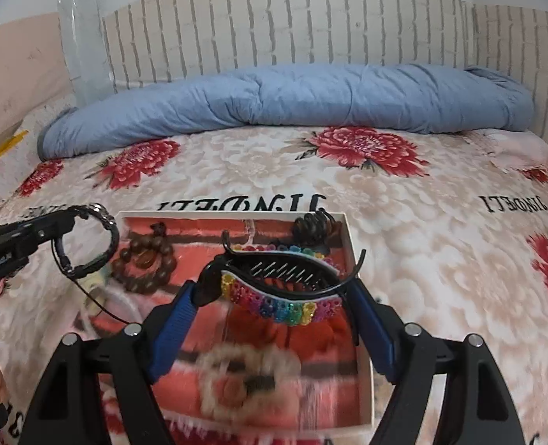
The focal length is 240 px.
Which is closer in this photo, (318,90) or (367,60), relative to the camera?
(318,90)

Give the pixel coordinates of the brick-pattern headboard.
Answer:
[310, 20]

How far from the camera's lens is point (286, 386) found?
0.170 m

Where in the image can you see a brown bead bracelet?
(147, 261)

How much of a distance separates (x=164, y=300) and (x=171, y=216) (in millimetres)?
124

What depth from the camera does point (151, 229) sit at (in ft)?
1.051

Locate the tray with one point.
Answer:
(361, 350)

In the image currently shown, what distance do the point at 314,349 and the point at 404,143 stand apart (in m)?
0.542

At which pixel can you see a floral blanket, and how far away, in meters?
(446, 253), 0.252 meters

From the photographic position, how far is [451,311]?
194mm

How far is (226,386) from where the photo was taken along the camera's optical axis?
0.168 m

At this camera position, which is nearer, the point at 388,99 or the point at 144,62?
the point at 388,99

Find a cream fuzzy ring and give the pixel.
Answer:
[248,382]

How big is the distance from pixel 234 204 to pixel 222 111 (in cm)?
37.0

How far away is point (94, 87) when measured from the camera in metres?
0.855

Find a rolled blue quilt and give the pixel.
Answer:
[291,101]

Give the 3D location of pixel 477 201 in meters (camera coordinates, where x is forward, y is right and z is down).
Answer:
(0.326, 0.379, -0.037)

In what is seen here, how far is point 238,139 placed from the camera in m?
0.567

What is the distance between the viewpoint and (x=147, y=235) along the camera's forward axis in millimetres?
292

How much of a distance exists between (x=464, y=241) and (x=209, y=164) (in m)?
0.480

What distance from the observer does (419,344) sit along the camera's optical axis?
0.192 ft

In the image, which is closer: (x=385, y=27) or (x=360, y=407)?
(x=360, y=407)

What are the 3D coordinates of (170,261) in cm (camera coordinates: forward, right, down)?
(26.4, -12.2, 4.7)
